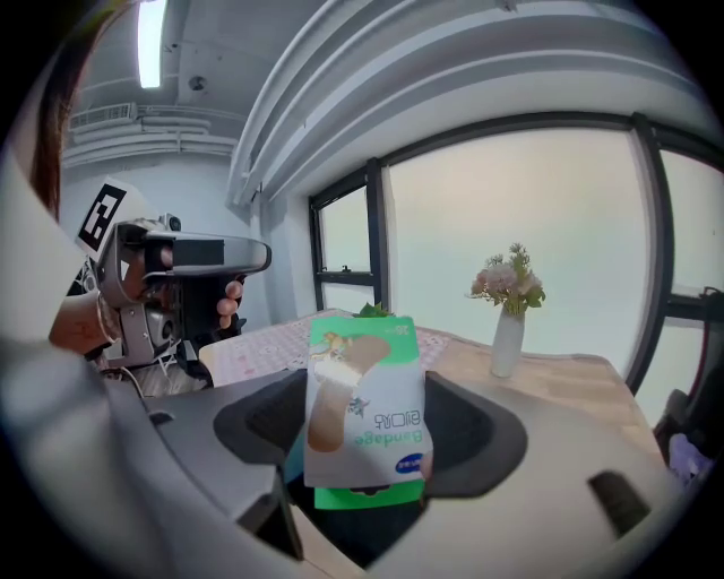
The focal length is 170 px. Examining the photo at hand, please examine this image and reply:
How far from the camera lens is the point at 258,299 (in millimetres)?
2172

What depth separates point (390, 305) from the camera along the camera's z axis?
1.315 meters

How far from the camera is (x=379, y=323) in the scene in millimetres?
105

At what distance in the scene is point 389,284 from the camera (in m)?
1.283

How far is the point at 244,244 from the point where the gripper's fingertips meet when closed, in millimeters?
127

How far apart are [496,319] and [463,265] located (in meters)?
0.361

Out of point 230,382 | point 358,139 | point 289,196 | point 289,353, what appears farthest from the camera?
point 289,196

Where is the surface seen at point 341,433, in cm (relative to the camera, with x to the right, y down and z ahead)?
(-1.3, 7.5, 7.3)

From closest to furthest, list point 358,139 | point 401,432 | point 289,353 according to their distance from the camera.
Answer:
1. point 401,432
2. point 289,353
3. point 358,139

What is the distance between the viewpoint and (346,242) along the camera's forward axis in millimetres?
1548

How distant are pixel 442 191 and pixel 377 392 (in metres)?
1.134

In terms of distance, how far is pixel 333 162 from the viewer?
1.090 metres

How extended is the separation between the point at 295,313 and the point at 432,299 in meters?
1.426

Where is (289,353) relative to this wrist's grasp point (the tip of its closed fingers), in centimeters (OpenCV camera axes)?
(-27.5, 18.2, 46.8)

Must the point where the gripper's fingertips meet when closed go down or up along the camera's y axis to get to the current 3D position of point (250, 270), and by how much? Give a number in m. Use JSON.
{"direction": "up", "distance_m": 0.069}

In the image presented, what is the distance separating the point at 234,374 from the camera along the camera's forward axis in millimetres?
432

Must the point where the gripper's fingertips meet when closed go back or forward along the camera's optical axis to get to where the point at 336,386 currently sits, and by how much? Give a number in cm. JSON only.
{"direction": "back", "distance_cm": 2.1}

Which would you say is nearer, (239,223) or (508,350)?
(508,350)

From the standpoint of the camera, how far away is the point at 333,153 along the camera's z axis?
0.998 m

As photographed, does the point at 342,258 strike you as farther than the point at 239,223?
No

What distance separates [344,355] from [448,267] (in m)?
1.027

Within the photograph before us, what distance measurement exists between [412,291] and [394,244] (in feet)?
1.182

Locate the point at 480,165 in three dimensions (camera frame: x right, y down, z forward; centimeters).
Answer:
(62.7, -68.1, 71.1)

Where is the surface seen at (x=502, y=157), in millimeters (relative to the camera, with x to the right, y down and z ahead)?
(721, -695, 616)

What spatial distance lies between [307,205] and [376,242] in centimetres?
110.2

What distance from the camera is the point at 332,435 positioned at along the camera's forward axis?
7.2 centimetres

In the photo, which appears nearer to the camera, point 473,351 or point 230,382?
point 230,382
